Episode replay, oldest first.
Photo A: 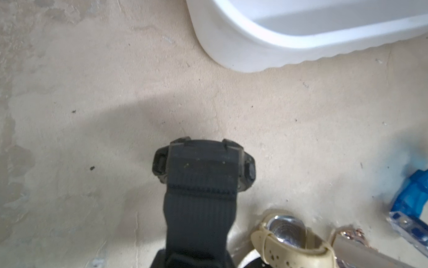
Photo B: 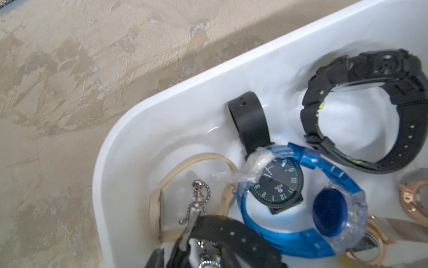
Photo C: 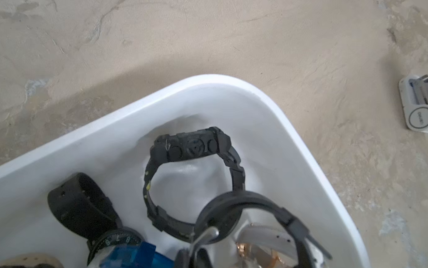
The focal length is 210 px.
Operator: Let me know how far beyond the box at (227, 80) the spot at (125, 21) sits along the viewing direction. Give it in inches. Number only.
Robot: 2.7
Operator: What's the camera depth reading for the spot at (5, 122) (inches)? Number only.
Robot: 5.9
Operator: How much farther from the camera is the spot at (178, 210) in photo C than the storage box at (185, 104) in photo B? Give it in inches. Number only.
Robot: 0.9
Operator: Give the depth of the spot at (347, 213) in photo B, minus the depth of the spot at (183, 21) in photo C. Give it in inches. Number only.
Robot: -3.1
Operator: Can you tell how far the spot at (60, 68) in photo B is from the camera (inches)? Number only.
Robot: 8.2
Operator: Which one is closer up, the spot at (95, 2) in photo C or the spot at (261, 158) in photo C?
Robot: spot at (261, 158) in photo C
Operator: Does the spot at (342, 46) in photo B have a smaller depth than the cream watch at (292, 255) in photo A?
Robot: No
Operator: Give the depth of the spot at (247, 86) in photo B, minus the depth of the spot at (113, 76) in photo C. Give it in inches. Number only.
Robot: -1.1
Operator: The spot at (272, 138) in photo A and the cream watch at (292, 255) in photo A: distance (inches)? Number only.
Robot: 3.1
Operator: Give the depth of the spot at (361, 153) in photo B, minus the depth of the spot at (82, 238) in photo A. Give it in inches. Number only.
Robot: 1.9
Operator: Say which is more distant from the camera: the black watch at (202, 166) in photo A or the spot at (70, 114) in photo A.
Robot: spot at (70, 114) in photo A
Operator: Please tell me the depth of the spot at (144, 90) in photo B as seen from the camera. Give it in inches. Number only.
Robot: 7.8
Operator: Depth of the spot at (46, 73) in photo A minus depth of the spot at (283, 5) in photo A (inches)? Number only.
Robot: -1.9
